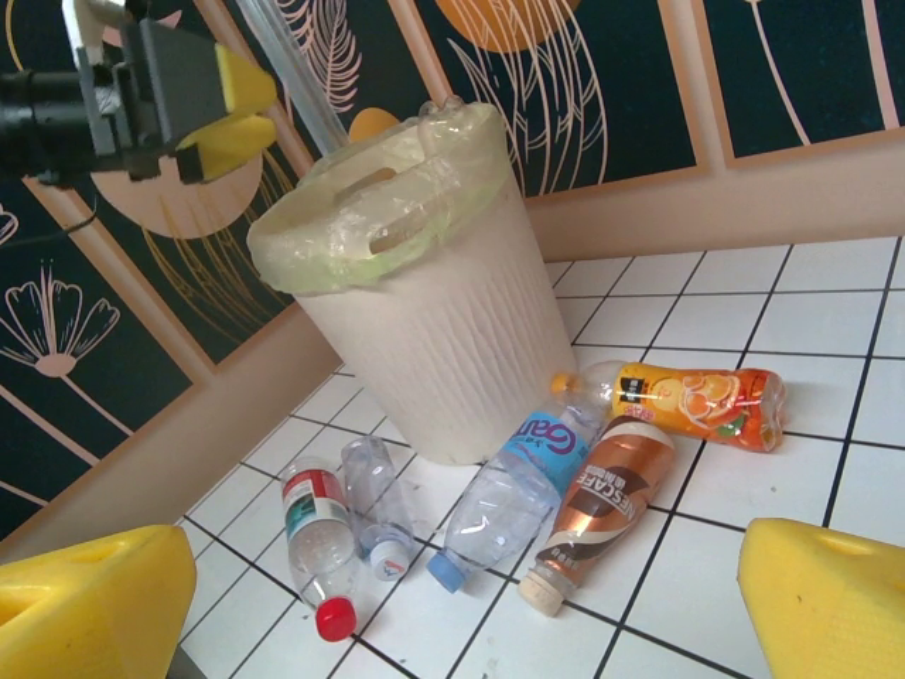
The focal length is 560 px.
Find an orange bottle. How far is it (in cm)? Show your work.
Pixel: (721, 406)
Opposite edges: (587, 396), (781, 412)
Size in the image = √((781 − 587)² + (412 − 396)²) = 195 px
True size ≈ 16.3 cm
Distance = focal length × true size ÷ size in the image = 560 × 16.3 ÷ 195 = 46.8 cm
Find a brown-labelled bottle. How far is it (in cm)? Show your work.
Pixel: (614, 487)
Opposite edges: (536, 609), (652, 426)
Size in the image = √((652 − 536)² + (609 − 426)²) = 217 px
True size ≈ 16.4 cm
Distance = focal length × true size ÷ size in the image = 560 × 16.4 ÷ 217 = 42.3 cm
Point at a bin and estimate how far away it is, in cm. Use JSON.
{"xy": [403, 246], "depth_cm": 43.4}
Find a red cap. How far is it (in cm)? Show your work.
Pixel: (334, 616)
Opposite edges: (329, 599), (342, 638)
Size in the image = √((342 − 329)² + (638 − 599)²) = 41 px
True size ≈ 3.2 cm
Distance = focal length × true size ÷ size in the image = 560 × 3.2 ÷ 41 = 43.7 cm
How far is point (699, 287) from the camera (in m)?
0.664
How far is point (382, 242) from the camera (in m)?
0.430
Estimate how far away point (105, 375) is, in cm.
75.3
